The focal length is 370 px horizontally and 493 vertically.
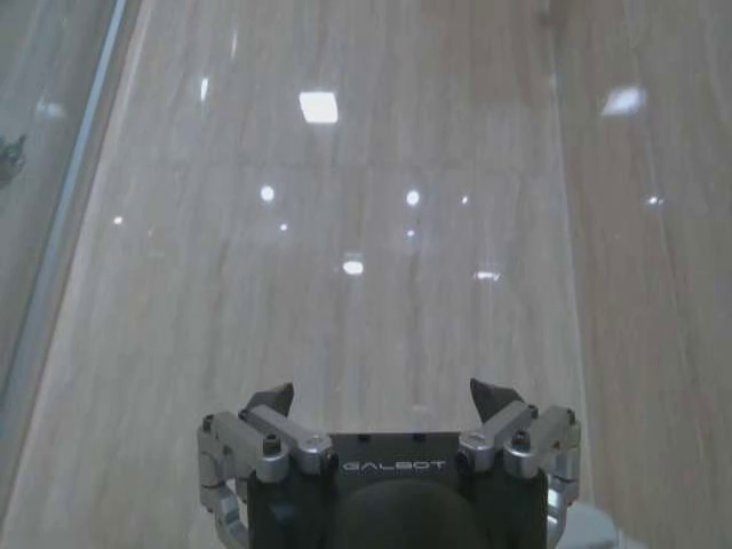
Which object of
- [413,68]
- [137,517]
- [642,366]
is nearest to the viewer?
[642,366]

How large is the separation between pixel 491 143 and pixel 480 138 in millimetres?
24

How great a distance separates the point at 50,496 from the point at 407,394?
0.70 metres

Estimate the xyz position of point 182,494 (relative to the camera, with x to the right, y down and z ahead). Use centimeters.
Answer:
(-34.4, 29.7, 67.4)

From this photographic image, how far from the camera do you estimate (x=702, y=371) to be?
1.325 ft

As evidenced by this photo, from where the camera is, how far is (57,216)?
79.7 cm

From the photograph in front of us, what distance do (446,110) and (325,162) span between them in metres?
0.29

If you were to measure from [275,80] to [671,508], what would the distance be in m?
0.93

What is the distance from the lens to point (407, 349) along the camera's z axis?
70.8 cm

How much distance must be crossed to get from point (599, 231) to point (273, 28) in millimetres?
850

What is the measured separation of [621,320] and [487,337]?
0.22m

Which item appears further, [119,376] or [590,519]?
[119,376]

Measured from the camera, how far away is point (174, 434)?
0.71 meters

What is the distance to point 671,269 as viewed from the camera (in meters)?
0.46

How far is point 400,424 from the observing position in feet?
2.19

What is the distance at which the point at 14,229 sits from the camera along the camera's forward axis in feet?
2.44

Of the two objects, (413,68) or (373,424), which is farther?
(413,68)

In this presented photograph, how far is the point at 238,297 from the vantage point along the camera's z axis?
0.76 m

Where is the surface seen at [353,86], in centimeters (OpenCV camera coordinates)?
(-3.6, -34.4, 87.2)

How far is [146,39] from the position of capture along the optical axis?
97.2 cm

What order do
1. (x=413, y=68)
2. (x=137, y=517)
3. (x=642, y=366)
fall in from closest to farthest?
1. (x=642, y=366)
2. (x=137, y=517)
3. (x=413, y=68)

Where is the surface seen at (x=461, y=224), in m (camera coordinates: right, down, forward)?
(0.192, -0.087, 0.768)

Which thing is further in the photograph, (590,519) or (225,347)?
(225,347)
